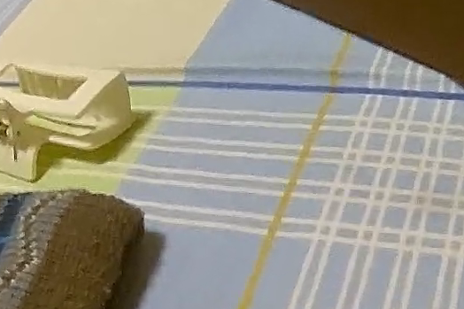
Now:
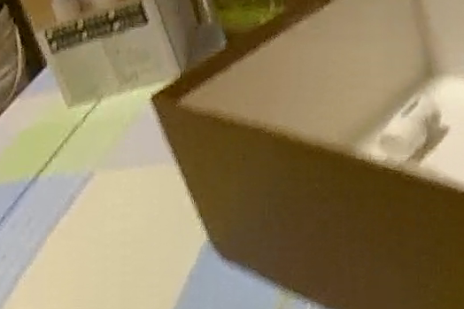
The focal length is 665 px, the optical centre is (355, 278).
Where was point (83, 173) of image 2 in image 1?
out of view
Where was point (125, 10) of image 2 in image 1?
out of view
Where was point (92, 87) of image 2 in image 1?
out of view
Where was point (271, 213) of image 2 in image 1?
out of view
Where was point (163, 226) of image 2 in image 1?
out of view
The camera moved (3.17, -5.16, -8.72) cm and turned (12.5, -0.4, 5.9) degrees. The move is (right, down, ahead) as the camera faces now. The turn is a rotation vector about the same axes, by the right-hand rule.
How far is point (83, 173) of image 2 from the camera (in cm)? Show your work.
Same point in image 1: out of view, so can't triangulate
Depth ≈ 53.3 cm
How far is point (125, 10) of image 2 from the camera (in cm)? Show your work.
Same point in image 1: out of view, so can't triangulate
Depth ≈ 56.7 cm
